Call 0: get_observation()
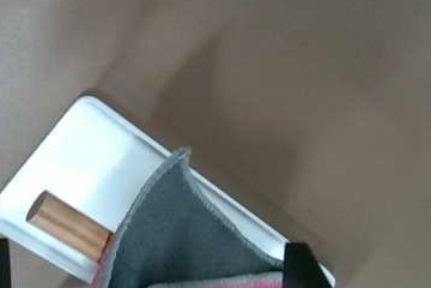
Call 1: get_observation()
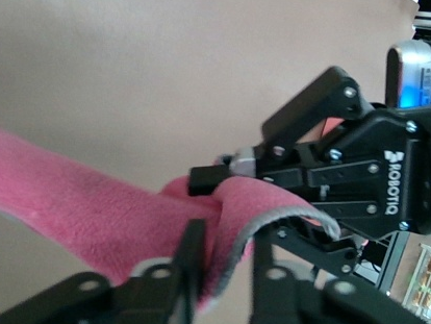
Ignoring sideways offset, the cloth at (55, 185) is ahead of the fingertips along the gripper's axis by 2.3 cm.
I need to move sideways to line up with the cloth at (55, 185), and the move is 8.2 cm left.
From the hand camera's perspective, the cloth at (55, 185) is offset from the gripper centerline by 2.4 cm up.
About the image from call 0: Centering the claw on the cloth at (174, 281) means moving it 0.9 cm right and 2.4 cm down.
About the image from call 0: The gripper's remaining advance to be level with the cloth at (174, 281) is 3.8 cm.
